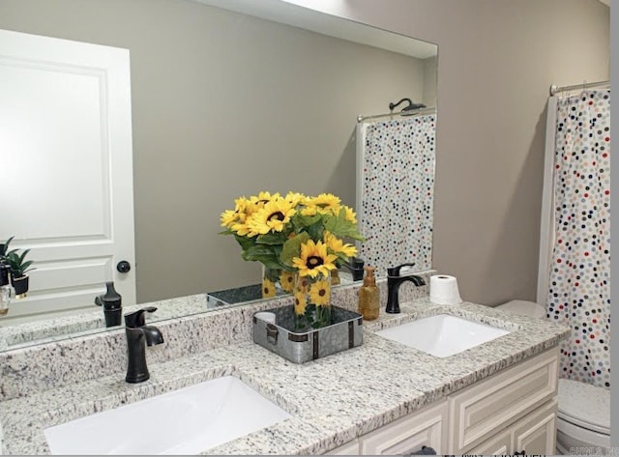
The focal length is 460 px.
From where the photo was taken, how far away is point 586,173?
2490mm

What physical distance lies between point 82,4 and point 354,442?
1220mm

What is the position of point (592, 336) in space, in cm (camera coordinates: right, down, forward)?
(154, 59, 250)

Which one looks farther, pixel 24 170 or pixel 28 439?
pixel 24 170

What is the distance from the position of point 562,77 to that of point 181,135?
2377 millimetres

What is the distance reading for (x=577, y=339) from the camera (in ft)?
8.36

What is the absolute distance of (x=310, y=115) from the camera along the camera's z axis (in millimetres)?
1597

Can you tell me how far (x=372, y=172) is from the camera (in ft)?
5.90

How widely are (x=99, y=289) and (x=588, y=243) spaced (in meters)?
2.44

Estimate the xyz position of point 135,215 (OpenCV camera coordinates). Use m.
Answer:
(-0.48, -0.03, 1.27)

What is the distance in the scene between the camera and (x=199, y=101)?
4.41 ft

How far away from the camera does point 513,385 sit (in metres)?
1.39

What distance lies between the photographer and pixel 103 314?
1.22 m

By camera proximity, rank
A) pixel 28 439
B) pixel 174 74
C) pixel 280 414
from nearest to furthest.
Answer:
pixel 28 439 < pixel 280 414 < pixel 174 74

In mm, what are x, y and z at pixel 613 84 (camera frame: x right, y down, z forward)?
(752, -356, 1135)

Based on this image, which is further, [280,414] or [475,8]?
[475,8]

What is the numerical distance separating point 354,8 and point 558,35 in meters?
1.59

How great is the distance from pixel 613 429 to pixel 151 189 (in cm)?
131

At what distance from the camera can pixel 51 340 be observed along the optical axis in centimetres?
113

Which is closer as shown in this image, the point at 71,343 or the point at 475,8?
the point at 71,343

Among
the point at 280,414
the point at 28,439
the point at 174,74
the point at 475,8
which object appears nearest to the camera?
the point at 28,439

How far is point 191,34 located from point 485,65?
4.83 ft

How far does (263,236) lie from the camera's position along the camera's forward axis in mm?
1334
